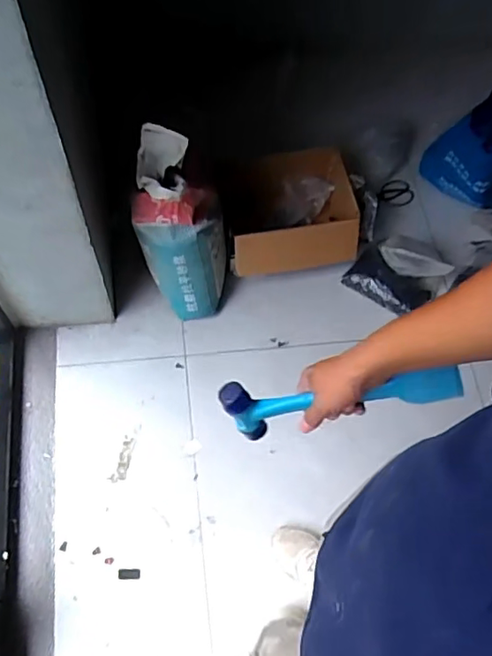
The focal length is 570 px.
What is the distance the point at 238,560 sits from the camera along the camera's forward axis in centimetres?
134.2

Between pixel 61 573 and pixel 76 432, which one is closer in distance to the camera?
pixel 61 573

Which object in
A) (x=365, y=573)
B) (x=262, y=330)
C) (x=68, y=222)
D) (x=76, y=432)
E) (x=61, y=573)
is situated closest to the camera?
(x=365, y=573)

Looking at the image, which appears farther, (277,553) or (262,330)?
(262,330)

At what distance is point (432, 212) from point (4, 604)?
1.580 m

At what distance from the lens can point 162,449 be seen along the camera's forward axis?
4.672 ft

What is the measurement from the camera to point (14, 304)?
1.429 metres

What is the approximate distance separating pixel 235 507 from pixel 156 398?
352 millimetres

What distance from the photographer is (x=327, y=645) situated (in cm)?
42.4

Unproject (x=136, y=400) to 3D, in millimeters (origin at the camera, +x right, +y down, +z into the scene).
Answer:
(-291, 192, 1487)

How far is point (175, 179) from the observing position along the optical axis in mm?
1281

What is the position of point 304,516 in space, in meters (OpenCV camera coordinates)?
(0.144, 0.467, 1.385)

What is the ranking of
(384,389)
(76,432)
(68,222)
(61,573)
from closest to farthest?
(384,389) < (68,222) < (61,573) < (76,432)

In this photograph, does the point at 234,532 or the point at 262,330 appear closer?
the point at 234,532

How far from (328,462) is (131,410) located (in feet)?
1.726

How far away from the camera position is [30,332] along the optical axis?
1.516m

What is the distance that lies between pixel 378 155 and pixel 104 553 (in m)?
1.351

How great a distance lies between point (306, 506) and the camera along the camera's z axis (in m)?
1.392

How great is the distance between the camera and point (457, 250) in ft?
5.645

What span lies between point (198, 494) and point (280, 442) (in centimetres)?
24.5

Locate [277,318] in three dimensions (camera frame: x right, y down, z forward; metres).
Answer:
(0.089, -0.025, 1.609)

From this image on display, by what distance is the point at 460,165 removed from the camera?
1690 millimetres

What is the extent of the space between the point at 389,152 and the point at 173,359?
0.919 meters
